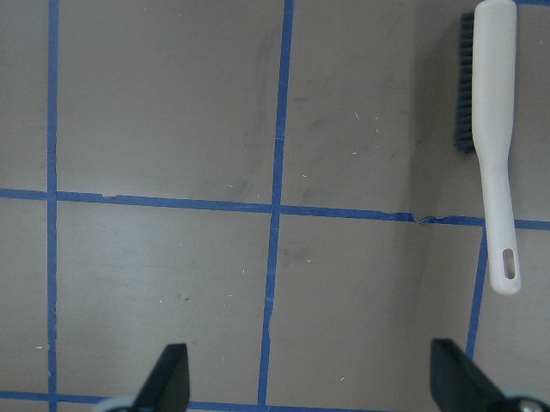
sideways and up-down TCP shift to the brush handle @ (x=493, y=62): right by 18.9 cm, then up by 17.1 cm
